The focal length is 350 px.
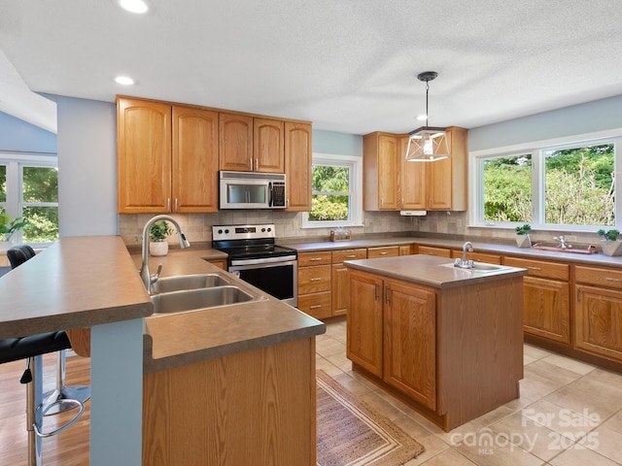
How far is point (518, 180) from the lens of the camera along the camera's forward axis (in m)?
4.23

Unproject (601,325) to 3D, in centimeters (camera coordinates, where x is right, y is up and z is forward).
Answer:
(239, -77, 288)

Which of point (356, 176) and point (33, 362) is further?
point (356, 176)

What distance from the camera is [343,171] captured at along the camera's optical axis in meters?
4.98

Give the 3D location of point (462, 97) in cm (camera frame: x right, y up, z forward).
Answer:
(142, 127, 328)

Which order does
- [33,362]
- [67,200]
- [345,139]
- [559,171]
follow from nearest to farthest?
1. [33,362]
2. [67,200]
3. [559,171]
4. [345,139]

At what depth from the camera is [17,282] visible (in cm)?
106

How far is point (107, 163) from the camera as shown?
3.37 metres

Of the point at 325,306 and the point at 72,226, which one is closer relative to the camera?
the point at 72,226

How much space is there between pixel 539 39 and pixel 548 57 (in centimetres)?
35

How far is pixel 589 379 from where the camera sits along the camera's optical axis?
2727 mm

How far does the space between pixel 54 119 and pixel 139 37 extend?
8.95 ft

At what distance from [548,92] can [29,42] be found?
4048mm

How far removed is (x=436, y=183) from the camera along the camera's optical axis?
4.72 meters

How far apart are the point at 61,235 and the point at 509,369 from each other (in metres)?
3.85

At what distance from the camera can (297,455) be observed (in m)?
1.14

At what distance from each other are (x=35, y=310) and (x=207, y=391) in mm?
489

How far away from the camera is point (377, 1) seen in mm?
1803

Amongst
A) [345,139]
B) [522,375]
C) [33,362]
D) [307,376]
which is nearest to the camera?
[307,376]

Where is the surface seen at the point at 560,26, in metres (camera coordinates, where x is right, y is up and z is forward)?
(1.46, 1.21, 2.05)

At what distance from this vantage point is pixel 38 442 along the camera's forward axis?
1.80 meters

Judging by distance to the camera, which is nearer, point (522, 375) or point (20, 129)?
point (522, 375)

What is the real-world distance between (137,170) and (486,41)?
2995 millimetres
